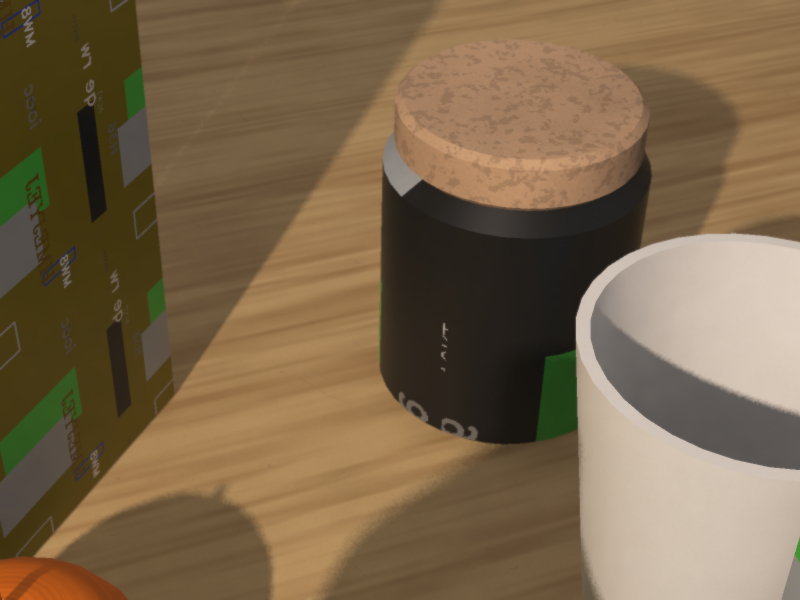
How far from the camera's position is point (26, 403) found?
1.108ft

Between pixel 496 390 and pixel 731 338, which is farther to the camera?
pixel 496 390

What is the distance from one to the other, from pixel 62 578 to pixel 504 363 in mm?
135

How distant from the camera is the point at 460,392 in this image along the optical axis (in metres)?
0.382

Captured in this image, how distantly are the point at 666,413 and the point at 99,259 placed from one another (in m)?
0.145

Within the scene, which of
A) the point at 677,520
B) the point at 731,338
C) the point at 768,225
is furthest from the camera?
the point at 768,225

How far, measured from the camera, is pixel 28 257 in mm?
322

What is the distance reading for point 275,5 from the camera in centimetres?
61.5

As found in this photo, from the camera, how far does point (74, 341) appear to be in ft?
1.150

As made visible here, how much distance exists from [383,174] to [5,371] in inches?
4.41

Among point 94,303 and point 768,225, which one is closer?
point 94,303

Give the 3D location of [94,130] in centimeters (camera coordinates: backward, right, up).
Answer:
(-33.3, -7.3, 4.0)

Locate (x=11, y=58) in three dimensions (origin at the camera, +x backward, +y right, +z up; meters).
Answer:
(-0.295, -0.082, 0.051)

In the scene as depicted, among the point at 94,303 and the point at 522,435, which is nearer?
the point at 94,303

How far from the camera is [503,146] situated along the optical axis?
343 mm

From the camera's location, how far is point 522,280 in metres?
0.355

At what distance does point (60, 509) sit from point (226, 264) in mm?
121

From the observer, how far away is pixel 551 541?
370mm

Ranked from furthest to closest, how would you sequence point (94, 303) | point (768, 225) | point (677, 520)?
point (768, 225)
point (94, 303)
point (677, 520)

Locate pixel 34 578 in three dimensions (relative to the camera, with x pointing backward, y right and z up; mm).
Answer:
(-286, -75, -57)

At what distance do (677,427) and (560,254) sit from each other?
5.2cm

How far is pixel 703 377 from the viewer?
1.088 ft

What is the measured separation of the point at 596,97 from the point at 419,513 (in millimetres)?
120
